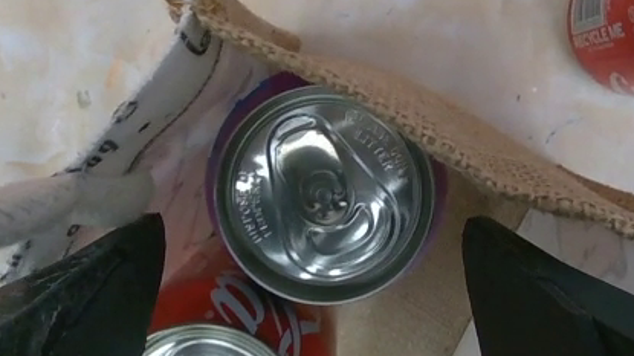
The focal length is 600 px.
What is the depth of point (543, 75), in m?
0.255
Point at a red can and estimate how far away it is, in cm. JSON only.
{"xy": [210, 291], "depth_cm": 15.9}
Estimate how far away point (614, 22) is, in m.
0.203
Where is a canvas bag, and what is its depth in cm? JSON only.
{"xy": [144, 164], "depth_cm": 13.2}
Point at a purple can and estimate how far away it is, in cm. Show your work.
Location: (324, 202)
Endpoints: (220, 129), (409, 266)
Size in the image = sqrt((409 - 220)**2 + (266 - 129)**2) = 233 px
True size ~ 5.7 cm
Distance from the camera = focal length * true size / size in the image = 600 * 5.7 / 233 = 14.7 cm
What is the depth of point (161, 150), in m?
0.136
